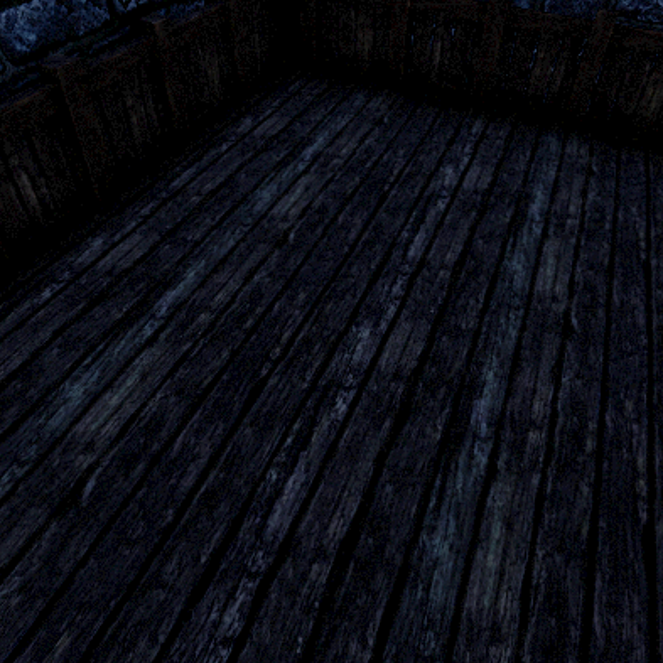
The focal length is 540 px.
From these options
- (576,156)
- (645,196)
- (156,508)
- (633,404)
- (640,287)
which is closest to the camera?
(156,508)

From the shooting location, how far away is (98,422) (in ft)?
9.56

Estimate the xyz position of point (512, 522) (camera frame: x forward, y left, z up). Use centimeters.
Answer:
(258, -83, -85)

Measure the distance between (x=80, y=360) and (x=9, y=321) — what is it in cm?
57

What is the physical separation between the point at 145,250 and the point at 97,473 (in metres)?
1.60

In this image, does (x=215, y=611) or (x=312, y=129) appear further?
(x=312, y=129)

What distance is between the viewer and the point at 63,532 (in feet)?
8.44

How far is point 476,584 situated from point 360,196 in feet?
9.22

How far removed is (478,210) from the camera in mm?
4118

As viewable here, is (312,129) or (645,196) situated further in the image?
(312,129)

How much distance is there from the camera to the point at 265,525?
8.47ft

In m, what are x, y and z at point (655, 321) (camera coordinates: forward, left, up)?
(3.37, -2.08, 0.08)

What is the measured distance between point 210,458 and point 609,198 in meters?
3.67

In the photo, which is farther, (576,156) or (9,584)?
(576,156)

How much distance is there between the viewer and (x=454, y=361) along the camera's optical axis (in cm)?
316

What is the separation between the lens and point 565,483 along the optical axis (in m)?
2.70

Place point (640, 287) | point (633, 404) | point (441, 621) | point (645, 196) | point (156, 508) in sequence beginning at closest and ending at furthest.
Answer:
point (441, 621), point (156, 508), point (633, 404), point (640, 287), point (645, 196)

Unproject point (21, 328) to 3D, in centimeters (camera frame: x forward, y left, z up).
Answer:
(331, 180, 5)

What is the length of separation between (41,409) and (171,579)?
1157 mm

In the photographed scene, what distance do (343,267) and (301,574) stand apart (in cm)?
190

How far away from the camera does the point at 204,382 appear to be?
3.07 meters

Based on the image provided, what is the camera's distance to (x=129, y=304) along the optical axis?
3.44 meters

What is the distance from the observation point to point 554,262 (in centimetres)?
373
